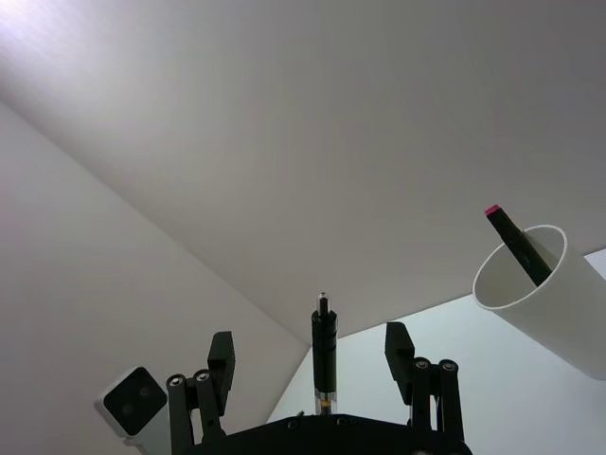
| farther from lens, the spot at x=76, y=226 or the spot at x=381, y=185 | The spot at x=76, y=226. |
| depth reading for the spot at x=189, y=91 | 53.9cm. |
| viewer distance to the spot at x=434, y=305 | 60.9cm. |
| depth reading for the spot at x=365, y=302 | 69.9cm. |
| the spot at x=454, y=209 distance from viewpoint | 45.8cm. |
| the spot at x=298, y=376 camera range | 86.6cm. |
| distance from the spot at x=76, y=226 to the spot at x=189, y=91 | 41.6cm. |
